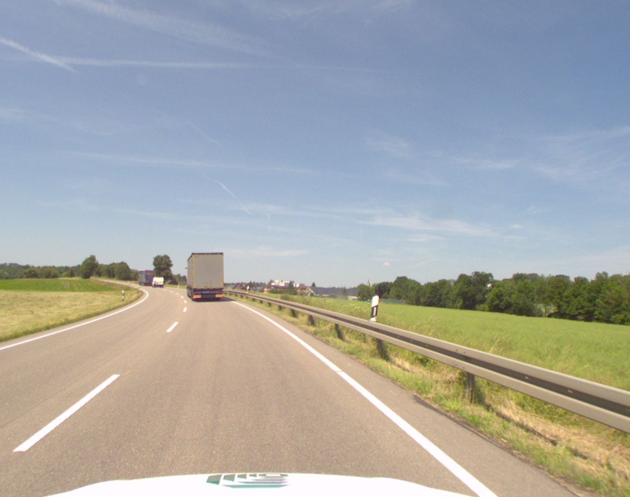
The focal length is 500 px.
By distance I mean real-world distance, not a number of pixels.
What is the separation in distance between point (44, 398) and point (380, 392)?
4656mm

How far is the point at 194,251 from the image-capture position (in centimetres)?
3875

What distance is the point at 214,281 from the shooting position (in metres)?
39.0

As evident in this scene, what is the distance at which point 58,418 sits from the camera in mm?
5326

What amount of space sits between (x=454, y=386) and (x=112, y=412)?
4393mm

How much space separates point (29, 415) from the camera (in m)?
5.44

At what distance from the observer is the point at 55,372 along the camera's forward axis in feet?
27.4

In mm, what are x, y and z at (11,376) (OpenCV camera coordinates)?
(-5254, 2179, 7842)

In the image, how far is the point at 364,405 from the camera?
615 cm

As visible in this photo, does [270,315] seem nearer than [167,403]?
No

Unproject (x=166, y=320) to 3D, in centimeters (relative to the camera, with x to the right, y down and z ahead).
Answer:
(-664, 310, 2118)

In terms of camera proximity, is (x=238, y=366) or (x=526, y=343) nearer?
(x=238, y=366)

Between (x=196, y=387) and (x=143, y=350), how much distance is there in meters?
4.67

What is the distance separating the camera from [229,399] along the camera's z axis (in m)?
6.44

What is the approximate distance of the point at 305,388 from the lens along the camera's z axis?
7.19m

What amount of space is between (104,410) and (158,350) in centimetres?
567

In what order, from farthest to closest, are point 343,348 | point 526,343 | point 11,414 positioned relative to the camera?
point 526,343 > point 343,348 > point 11,414

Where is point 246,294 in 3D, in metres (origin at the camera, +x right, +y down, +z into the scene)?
(-6.22, 3.94, 42.75)

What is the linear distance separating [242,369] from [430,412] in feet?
12.7

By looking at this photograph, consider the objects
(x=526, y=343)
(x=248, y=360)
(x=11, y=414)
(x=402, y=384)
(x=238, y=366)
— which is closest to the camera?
(x=11, y=414)

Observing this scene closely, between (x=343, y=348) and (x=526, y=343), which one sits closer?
(x=343, y=348)

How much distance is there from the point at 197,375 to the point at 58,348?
5685mm

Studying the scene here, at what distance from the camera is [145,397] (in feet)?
21.1
